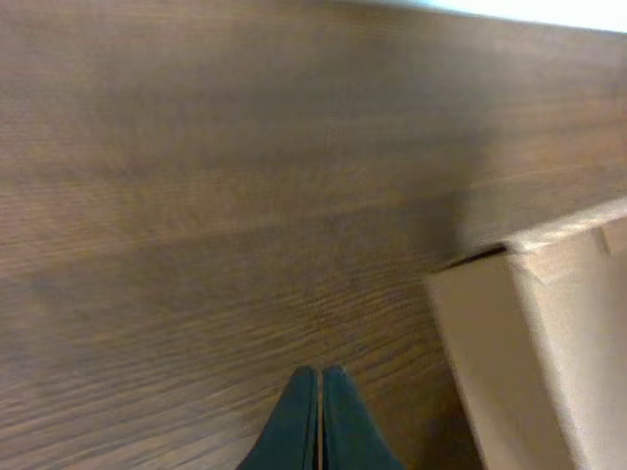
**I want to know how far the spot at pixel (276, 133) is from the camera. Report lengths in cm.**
The camera is 24.3 cm from the spot at pixel (276, 133).

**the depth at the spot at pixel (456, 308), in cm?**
Looks like 14.1 cm.

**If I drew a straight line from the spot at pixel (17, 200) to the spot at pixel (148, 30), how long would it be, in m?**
That's roughly 0.109 m.

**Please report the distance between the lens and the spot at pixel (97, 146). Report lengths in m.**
It's roughly 0.200 m from the lens.

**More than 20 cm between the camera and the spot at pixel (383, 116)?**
yes

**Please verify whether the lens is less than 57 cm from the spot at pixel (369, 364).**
yes

